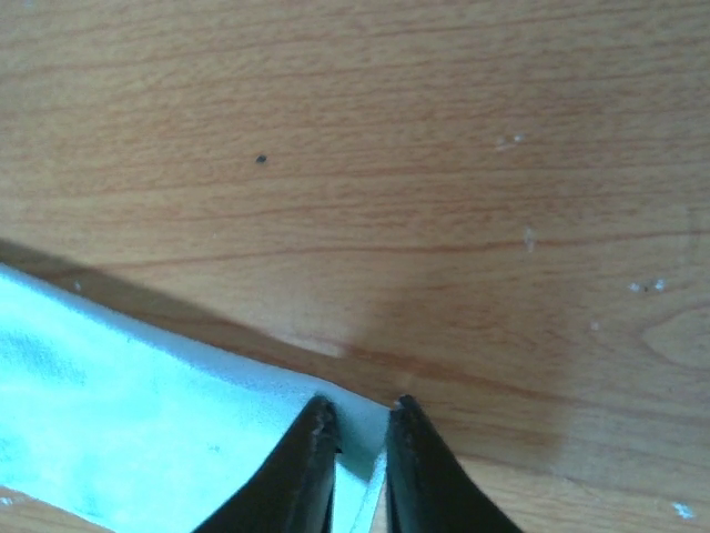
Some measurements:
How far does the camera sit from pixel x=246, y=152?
9.2 centimetres
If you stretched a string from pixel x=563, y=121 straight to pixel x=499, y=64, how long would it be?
1.6 centimetres
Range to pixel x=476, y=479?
9.6 centimetres
